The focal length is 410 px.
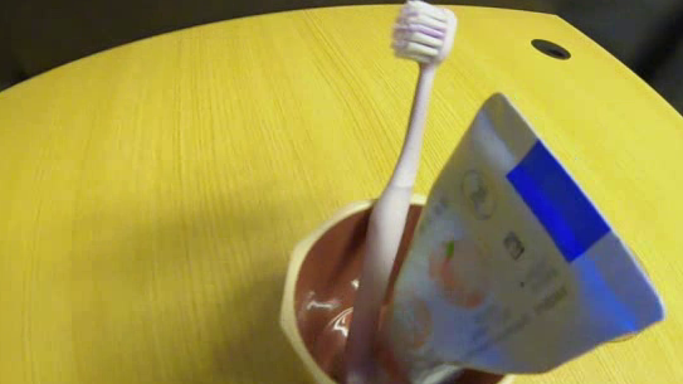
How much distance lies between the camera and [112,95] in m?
0.321

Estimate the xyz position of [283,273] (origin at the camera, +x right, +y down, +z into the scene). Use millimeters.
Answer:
(-32, 49, 214)

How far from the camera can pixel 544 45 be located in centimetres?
44.5

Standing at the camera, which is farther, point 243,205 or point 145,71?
point 145,71

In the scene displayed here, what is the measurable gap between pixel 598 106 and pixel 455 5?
0.247 m

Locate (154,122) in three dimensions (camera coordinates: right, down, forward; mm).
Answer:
(-150, -67, 294)

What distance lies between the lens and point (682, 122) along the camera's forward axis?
38.5 cm

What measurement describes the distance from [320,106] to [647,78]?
2.233 ft

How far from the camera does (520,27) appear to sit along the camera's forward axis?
0.473 metres

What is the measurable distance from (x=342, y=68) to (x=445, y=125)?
11.4cm

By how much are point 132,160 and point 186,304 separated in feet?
0.445

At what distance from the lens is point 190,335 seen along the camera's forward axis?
0.610 feet

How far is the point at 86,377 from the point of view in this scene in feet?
0.537

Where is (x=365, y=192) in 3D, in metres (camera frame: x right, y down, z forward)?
(0.015, 0.000, 0.258)

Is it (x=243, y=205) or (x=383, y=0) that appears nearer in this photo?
(x=243, y=205)

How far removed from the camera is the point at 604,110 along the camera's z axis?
1.194ft

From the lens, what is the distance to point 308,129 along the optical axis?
0.294 meters

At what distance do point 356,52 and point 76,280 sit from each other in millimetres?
320

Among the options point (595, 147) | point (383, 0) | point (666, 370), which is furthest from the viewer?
point (383, 0)

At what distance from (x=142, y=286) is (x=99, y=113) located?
198mm

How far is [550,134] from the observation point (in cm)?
32.0

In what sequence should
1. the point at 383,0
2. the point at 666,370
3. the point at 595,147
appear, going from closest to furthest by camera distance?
the point at 666,370
the point at 595,147
the point at 383,0
